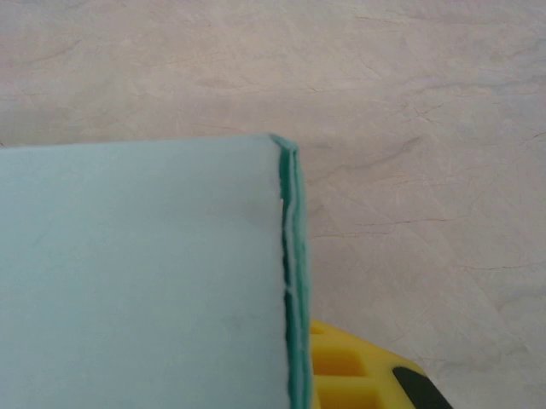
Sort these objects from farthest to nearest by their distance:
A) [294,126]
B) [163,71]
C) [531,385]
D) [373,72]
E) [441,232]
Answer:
[163,71] → [373,72] → [294,126] → [441,232] → [531,385]

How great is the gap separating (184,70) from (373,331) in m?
0.272

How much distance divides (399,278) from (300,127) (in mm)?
136

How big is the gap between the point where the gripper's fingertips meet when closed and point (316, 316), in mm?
113

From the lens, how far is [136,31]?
35.0cm

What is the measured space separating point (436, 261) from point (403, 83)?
0.518 feet

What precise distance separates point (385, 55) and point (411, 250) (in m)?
0.187

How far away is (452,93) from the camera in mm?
273

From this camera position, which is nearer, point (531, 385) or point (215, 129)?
point (531, 385)

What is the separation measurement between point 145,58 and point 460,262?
0.323 meters

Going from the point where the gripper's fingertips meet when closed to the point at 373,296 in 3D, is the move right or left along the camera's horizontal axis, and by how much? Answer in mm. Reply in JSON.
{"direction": "right", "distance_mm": 61}

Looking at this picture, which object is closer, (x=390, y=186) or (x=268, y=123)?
(x=390, y=186)

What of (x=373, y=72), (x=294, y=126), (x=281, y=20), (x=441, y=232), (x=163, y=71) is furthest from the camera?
(x=281, y=20)

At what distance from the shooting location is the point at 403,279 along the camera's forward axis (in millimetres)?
204

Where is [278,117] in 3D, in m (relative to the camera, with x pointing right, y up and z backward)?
(0.008, 0.073, -0.276)

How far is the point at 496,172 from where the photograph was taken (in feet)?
0.768

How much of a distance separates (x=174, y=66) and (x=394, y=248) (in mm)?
256

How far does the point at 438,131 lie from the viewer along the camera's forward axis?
255 millimetres

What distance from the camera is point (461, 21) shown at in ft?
1.031

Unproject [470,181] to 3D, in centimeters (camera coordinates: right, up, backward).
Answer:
(14.1, 1.7, -23.3)

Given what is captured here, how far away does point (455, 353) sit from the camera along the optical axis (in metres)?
0.183

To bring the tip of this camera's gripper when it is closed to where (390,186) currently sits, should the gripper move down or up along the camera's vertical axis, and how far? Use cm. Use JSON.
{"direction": "up", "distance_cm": 4.9}

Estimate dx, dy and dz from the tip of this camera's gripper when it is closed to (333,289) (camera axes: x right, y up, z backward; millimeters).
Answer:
(38, -16, -113)

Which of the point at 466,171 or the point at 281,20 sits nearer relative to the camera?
the point at 466,171

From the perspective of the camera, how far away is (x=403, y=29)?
31.6 centimetres

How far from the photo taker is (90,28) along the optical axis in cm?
36.0

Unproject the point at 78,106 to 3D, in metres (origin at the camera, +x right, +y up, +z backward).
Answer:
(-0.173, 0.091, -0.303)
